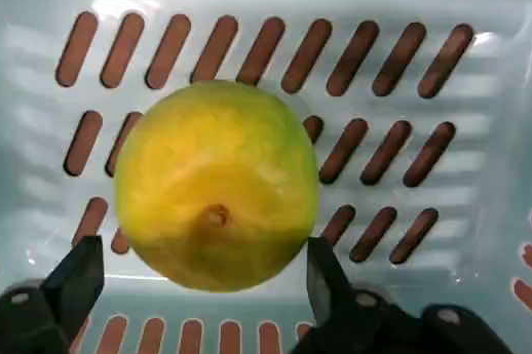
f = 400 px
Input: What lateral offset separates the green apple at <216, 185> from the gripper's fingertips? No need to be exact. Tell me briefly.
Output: From here, 5 mm to the right.
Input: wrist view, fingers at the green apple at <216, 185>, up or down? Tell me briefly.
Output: Up, as the camera sees it.
